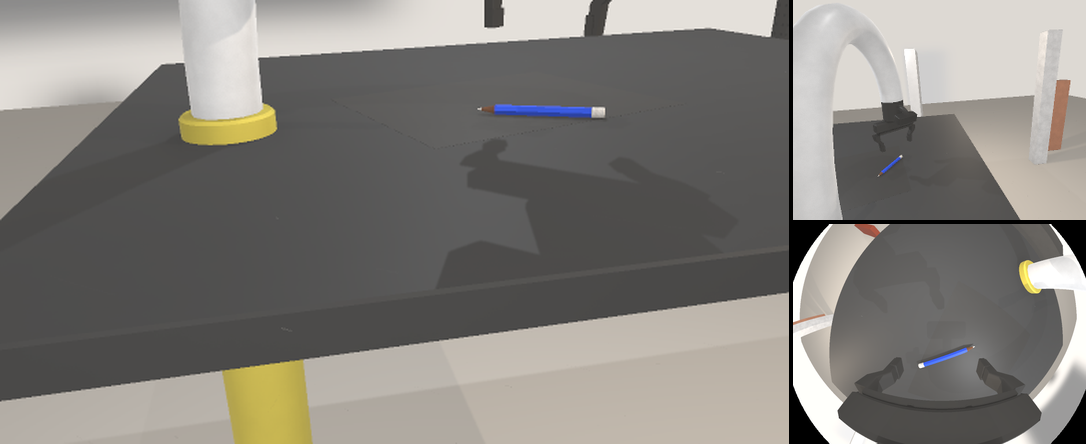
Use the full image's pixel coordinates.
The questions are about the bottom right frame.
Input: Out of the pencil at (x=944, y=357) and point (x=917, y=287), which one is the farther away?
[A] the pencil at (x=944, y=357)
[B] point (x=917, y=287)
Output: [A]
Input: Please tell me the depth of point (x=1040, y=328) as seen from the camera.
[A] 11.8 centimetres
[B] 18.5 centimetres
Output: [B]
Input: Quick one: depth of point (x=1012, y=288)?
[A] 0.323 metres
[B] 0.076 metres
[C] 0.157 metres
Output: [C]
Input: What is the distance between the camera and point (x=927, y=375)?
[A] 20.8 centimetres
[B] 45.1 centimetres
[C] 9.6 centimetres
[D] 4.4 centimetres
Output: [A]
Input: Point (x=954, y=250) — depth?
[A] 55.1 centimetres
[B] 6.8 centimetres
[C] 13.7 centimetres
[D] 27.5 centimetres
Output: [C]
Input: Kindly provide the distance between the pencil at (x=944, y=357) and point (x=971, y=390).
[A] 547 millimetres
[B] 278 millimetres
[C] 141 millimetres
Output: [C]
